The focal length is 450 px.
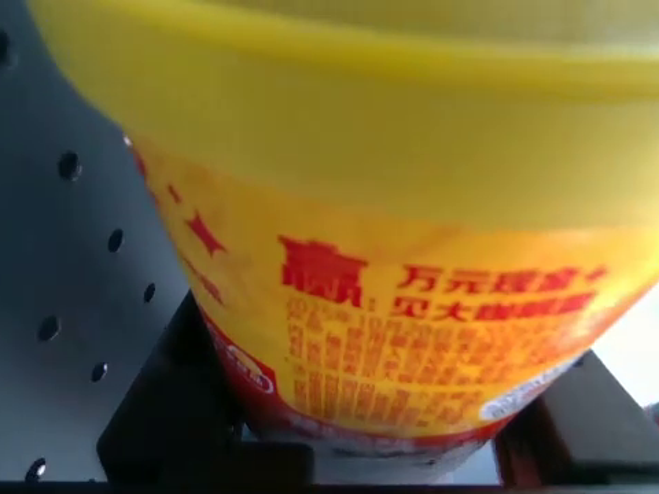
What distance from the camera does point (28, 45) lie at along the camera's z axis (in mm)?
80

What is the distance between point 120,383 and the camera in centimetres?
13.3

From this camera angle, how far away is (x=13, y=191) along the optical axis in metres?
0.085

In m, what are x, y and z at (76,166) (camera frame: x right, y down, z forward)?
(-0.057, -0.018, 0.099)

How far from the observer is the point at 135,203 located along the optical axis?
0.390ft

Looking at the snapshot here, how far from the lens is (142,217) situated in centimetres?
12.3

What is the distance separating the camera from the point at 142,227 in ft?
0.407

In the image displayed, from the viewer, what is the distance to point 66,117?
92 mm

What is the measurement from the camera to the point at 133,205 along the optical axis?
119 mm

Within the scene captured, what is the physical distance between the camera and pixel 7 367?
0.093 meters
